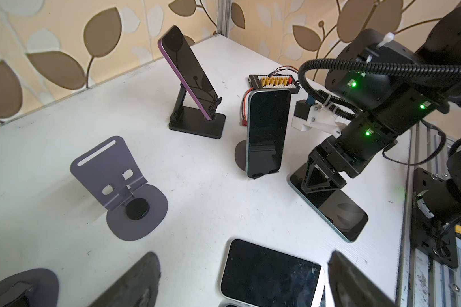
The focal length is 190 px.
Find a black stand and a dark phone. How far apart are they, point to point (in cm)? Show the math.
Black stand: pixel (188, 120), depth ~ 42.1 cm
Dark phone: pixel (269, 102), depth ~ 28.8 cm
Difference in the image plane ~ 16.4 cm
Depth difference = 42.1 - 28.8 = 13.3 cm
Straight-line distance = sqrt(difference in the image plane**2 + depth difference**2) = sqrt(16.4**2 + 13.3**2) = 21.1 cm
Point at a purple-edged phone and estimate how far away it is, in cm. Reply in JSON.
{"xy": [173, 44], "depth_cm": 30.1}
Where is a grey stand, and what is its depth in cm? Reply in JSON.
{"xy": [135, 202], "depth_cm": 30.1}
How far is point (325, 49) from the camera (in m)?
0.62
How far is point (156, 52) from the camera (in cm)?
57.9
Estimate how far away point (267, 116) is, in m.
0.30
